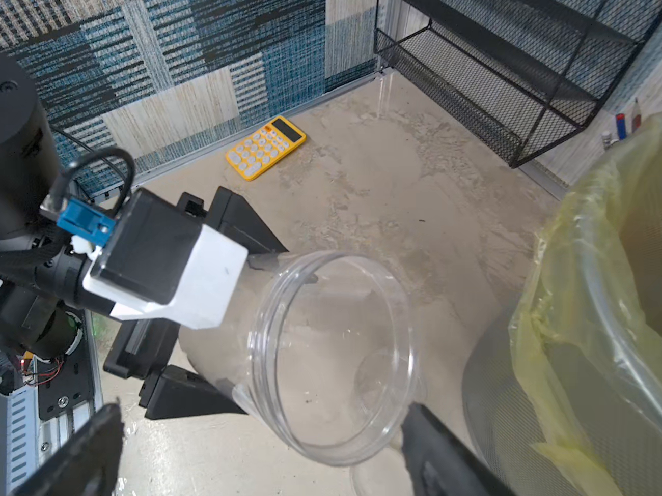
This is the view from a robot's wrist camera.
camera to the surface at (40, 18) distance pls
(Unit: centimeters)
41.3cm or so.
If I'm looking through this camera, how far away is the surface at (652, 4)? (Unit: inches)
The depth is 17.5in.
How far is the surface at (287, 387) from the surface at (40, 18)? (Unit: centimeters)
Estimated: 61.1cm.
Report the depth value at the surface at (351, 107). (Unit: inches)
It's 27.7in away.
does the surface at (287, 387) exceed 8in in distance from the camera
Nope
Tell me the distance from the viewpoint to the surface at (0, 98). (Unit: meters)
Around 0.108m.
